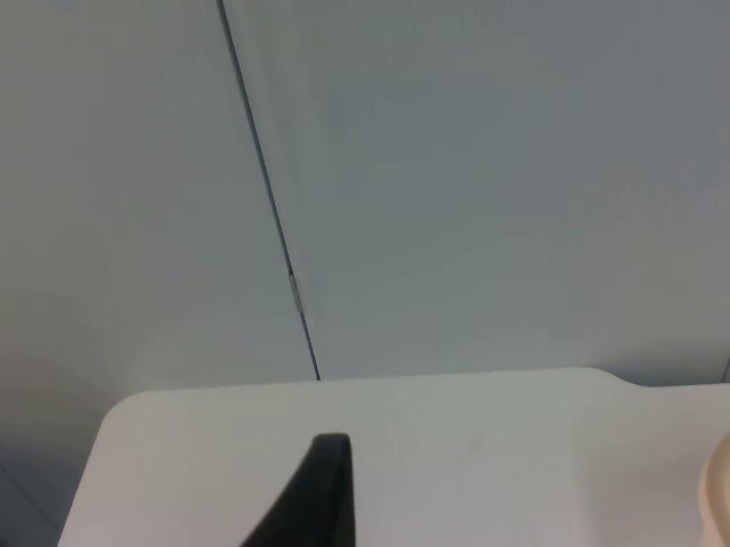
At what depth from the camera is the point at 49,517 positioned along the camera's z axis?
35.73 inches

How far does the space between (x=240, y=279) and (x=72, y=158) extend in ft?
0.543

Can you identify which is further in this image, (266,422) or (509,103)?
(266,422)

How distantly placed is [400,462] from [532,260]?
21.4 centimetres

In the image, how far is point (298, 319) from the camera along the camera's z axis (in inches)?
25.58

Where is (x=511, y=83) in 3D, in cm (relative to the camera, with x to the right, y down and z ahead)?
(9.8, -13.9, 48.4)

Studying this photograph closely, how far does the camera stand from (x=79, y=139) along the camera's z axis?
1.716 feet

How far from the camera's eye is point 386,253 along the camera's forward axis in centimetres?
59.3

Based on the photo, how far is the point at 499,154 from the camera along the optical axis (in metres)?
0.523

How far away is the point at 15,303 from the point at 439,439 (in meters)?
0.407

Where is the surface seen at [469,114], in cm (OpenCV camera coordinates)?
(7.2, -12.3, 50.1)

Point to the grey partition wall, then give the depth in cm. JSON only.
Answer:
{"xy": [456, 171], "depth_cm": 53.4}

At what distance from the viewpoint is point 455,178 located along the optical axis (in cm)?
53.8

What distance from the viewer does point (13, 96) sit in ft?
1.639

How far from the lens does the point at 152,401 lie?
0.717 m

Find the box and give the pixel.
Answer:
(718, 501)

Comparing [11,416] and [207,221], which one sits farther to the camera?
[11,416]

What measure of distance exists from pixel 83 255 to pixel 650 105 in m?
0.465
